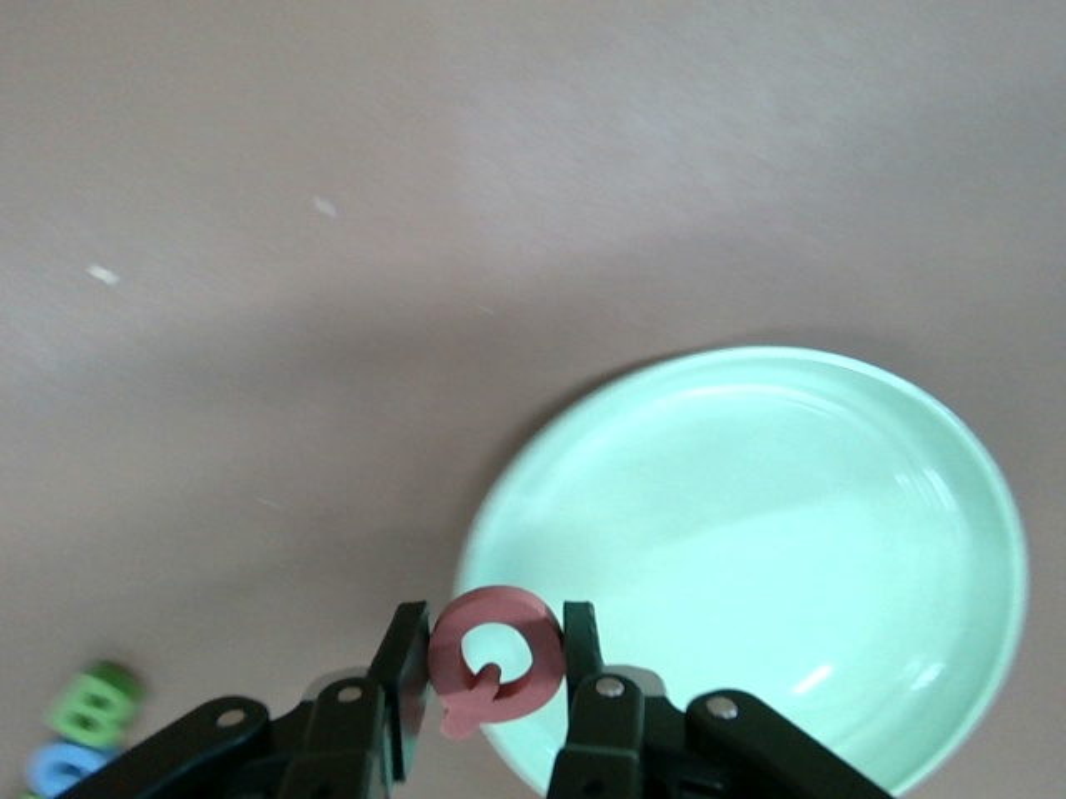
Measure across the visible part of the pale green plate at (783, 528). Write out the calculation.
Real span ≈ 18.3 cm
Opposite edges: (557, 421), (1012, 657)
Span in the image = sqrt((1012 - 557)^2 + (657 - 421)^2) = 513 px
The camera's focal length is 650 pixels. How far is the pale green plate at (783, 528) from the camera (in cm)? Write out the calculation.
Depth = focal length * real span / span in the image = 650 * 18.3 / 513 = 23.2 cm
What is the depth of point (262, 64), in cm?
20.4
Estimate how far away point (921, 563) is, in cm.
24.0
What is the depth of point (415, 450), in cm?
23.5
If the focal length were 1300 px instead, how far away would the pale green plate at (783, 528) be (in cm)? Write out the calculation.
Depth = focal length * real span / span in the image = 1300 * 18.3 / 513 = 46.4 cm
